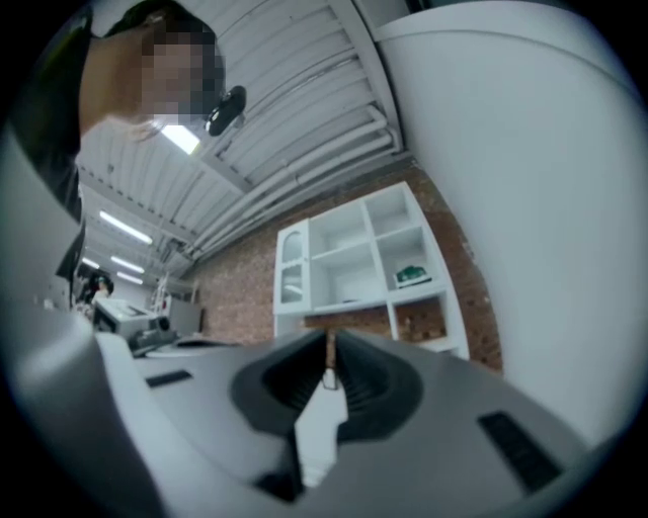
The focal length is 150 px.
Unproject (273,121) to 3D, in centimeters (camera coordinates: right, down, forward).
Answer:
(-53.9, -134.4, 121.0)

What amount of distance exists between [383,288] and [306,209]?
1.30 meters

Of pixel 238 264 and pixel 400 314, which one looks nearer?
pixel 400 314

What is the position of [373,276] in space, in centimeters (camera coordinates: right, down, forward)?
(30.4, 14.9, 97.3)

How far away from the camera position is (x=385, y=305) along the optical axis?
36.46 inches

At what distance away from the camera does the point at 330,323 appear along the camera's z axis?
105.8 cm

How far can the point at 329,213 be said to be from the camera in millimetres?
1046

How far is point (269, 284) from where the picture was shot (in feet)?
4.96

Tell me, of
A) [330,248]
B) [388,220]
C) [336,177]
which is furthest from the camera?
[336,177]

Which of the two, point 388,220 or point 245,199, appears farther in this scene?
point 245,199

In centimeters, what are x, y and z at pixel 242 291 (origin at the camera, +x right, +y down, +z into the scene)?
(-104.2, 46.8, 171.0)

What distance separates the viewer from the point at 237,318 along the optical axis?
1.59 meters

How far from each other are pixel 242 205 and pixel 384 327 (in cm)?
191.3

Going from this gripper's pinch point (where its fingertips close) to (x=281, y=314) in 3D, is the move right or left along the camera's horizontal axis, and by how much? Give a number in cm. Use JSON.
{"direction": "left", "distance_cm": 27.7}

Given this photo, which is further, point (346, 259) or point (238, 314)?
point (238, 314)

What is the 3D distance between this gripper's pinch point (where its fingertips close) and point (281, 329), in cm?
96.9

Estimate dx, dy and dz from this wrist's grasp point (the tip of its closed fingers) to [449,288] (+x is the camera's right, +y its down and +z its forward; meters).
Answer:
(0.532, 0.097, 0.438)

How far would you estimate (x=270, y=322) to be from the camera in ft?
4.36

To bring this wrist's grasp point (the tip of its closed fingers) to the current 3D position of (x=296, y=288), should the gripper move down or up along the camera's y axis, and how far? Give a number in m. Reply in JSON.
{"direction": "down", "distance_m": 0.166}

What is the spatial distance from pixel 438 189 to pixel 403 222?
0.47m

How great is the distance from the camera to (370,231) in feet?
2.74

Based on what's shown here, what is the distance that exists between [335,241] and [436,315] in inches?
34.83

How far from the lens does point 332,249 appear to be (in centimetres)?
121.5

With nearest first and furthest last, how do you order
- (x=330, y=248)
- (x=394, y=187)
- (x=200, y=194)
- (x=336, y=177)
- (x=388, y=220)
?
1. (x=394, y=187)
2. (x=388, y=220)
3. (x=330, y=248)
4. (x=336, y=177)
5. (x=200, y=194)

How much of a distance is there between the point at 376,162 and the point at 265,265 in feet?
5.47

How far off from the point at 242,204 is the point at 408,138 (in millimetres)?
1941

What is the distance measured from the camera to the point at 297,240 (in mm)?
1092
